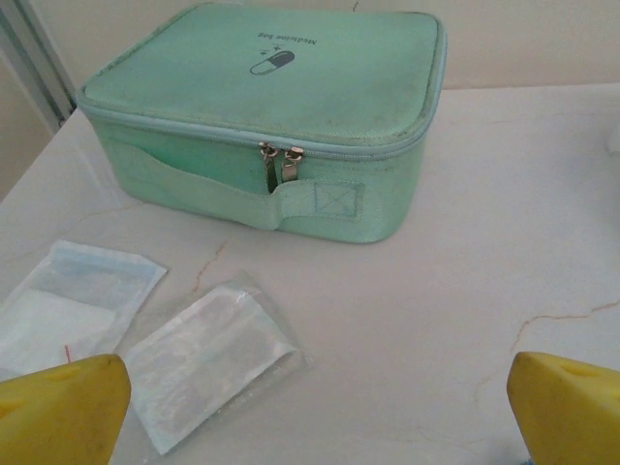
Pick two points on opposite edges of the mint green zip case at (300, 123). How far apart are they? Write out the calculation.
Real span ~ 23.1 cm
Edge pixels: (84, 115), (427, 129)
Apparent span = sqrt((427 - 84)**2 + (129 - 115)**2) = 343 px
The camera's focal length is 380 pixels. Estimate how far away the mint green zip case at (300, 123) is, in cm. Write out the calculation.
Distance from the camera = focal length * real span / apparent span = 380 * 23.1 / 343 = 25.6 cm
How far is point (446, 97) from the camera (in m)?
0.416
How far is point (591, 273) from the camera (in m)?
0.254
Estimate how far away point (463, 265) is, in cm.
26.3
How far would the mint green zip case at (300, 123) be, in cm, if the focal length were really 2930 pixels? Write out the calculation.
Distance from the camera = focal length * real span / apparent span = 2930 * 23.1 / 343 = 197.3 cm
